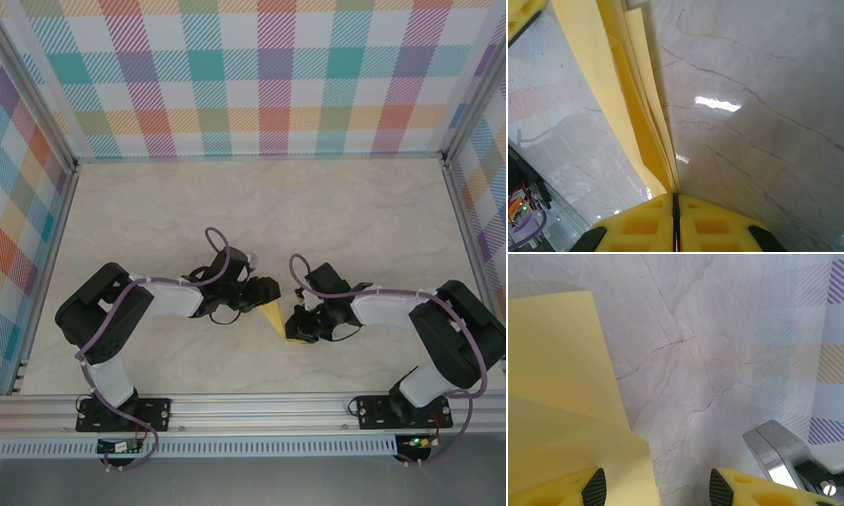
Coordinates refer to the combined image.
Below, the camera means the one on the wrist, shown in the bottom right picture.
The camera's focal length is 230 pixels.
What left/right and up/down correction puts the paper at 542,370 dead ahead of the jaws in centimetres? 3.8 centimetres to the left, 4.7 centimetres up
